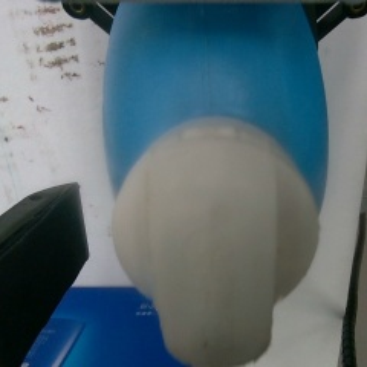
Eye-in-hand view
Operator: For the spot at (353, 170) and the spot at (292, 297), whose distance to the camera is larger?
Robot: spot at (292, 297)
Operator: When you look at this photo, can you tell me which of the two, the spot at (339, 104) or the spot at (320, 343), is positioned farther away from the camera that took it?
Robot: spot at (320, 343)
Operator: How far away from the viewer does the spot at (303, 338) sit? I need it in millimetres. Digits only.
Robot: 331
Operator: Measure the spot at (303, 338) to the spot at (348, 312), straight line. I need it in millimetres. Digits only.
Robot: 53
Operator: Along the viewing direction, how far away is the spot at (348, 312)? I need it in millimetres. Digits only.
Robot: 316
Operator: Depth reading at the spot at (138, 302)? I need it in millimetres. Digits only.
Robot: 305
